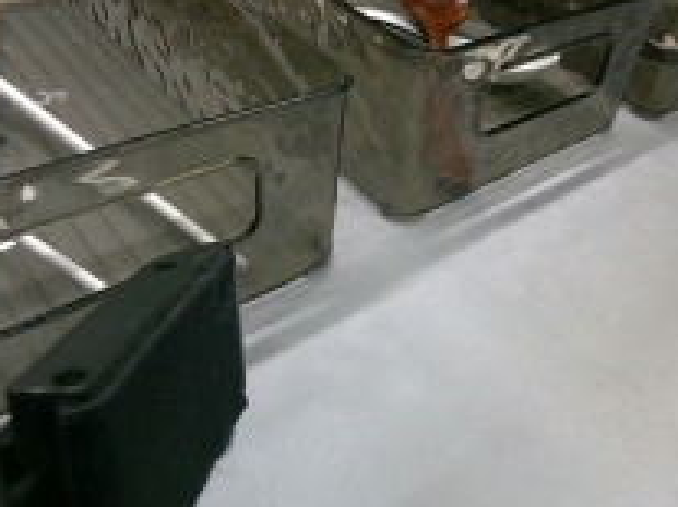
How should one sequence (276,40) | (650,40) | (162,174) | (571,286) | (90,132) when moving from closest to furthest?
(162,174) < (276,40) < (571,286) < (90,132) < (650,40)

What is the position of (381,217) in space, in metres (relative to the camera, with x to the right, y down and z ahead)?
(0.018, -0.015, 0.290)

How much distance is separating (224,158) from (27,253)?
0.318 ft

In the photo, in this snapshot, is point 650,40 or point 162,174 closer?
point 162,174

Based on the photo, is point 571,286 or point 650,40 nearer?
point 571,286

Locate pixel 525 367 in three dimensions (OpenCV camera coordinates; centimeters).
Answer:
(6.3, 3.9, 23.6)

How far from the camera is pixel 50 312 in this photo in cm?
20.3

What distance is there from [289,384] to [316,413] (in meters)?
0.014

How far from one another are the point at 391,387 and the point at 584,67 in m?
0.199

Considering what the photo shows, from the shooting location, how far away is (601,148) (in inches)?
13.32

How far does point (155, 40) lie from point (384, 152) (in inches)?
5.02

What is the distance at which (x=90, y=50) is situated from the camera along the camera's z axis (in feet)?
1.206

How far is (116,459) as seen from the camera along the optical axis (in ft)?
0.222

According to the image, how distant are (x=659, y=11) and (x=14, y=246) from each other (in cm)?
30.1

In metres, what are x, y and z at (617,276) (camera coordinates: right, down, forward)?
(0.111, 0.009, 0.272)

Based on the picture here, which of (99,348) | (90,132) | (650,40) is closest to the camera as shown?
(99,348)

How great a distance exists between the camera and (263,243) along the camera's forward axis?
0.775 feet

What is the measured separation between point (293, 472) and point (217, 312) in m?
0.126

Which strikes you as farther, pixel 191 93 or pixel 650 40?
pixel 650 40

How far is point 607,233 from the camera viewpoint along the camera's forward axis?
29.1 cm

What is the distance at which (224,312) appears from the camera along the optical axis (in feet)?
0.306

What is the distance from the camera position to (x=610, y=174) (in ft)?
1.061

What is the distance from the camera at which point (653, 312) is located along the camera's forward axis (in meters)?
0.258
